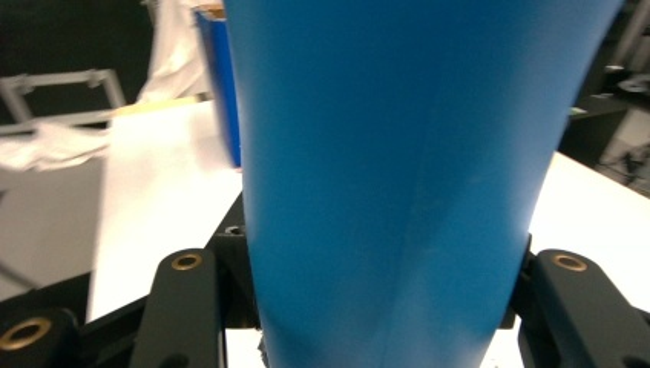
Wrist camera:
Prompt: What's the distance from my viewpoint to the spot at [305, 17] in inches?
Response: 1.5 inches

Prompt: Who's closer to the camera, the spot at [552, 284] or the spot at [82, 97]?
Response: the spot at [552, 284]

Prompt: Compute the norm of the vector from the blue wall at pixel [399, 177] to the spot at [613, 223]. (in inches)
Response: 16.1 inches

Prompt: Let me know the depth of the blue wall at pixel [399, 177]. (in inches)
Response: 1.8 inches

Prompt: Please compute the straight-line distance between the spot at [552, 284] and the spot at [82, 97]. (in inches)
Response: 80.3 inches

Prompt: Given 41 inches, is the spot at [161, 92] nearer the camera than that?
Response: nope

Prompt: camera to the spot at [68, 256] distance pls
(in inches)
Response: 44.8 inches

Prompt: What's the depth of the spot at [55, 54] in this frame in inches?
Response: 58.8 inches

